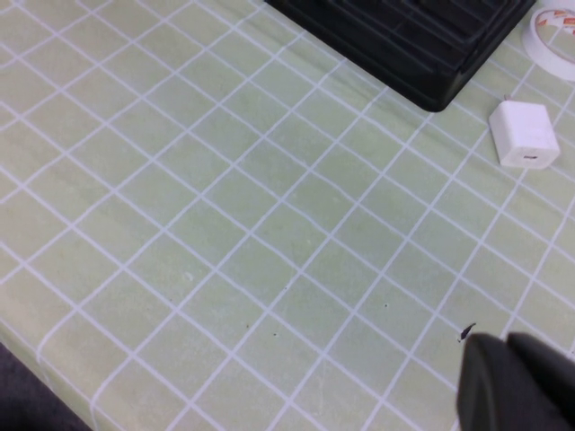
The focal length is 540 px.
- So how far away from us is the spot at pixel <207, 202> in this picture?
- 417mm from the camera.
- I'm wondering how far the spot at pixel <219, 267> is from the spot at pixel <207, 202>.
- Close to 55mm.
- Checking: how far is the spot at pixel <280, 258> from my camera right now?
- Its depth is about 405mm.
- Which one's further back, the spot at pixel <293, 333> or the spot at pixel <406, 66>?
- It would be the spot at pixel <406, 66>.
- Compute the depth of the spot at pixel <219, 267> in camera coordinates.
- Approximately 393mm.
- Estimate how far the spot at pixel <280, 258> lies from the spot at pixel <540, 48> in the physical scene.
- Approximately 372mm.
